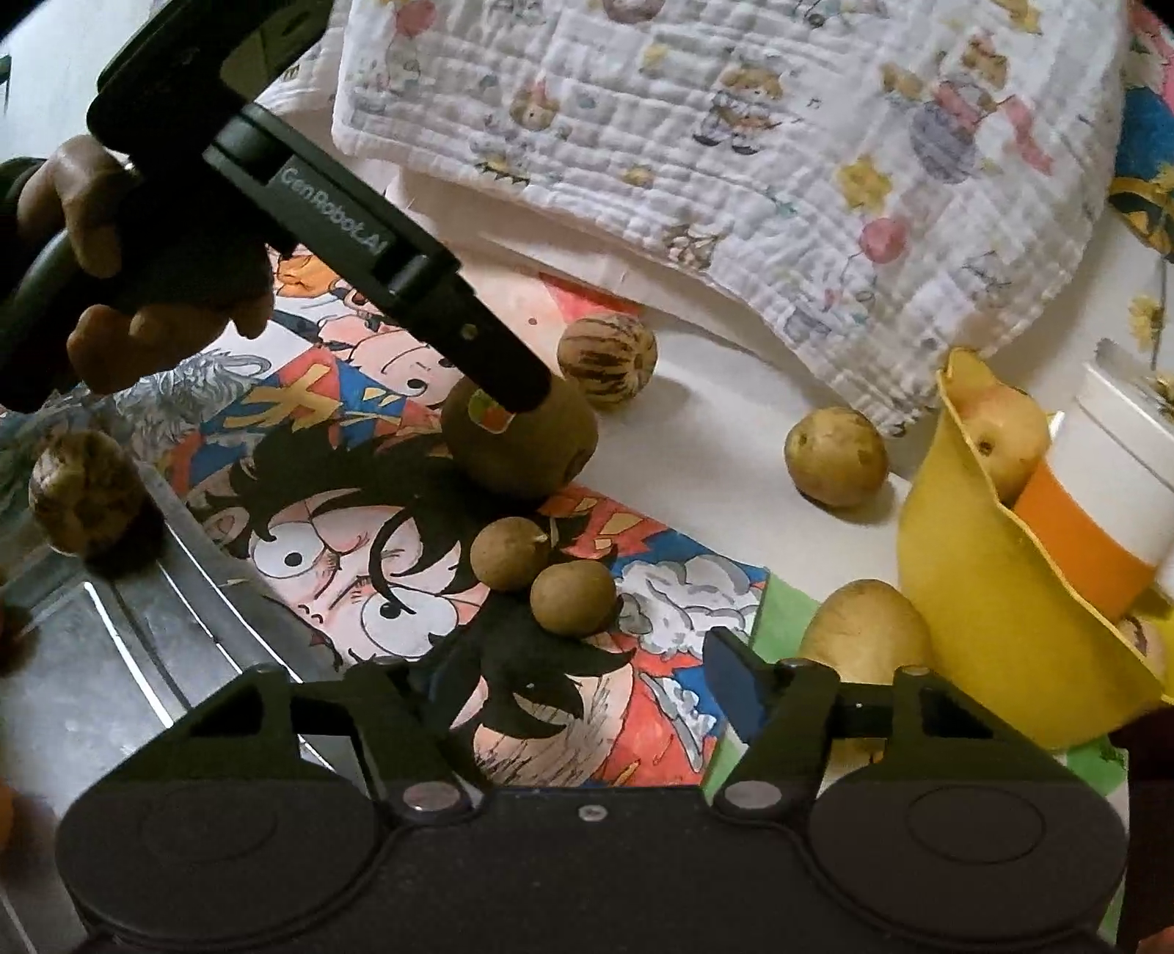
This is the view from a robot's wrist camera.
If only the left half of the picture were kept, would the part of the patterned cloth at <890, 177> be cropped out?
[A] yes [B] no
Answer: A
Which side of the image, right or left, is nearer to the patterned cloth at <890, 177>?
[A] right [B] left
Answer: A
